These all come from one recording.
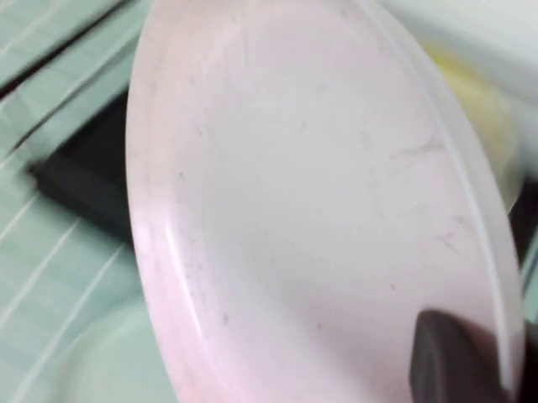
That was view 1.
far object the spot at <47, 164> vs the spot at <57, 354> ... The spot at <47, 164>.
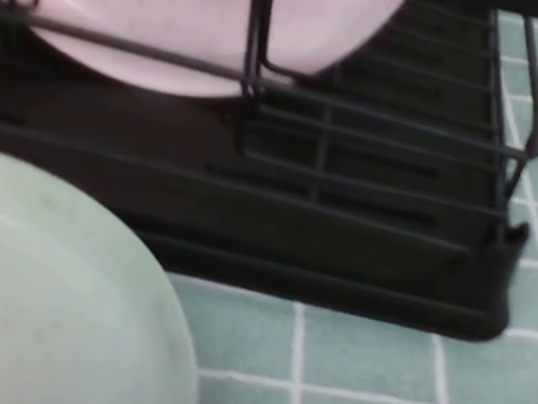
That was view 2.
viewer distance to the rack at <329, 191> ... 0.388 metres.
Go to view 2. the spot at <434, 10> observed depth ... 0.512 metres.
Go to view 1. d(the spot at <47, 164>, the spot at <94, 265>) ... 0.122 metres.
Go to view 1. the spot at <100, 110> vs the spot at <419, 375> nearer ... The spot at <419, 375>.
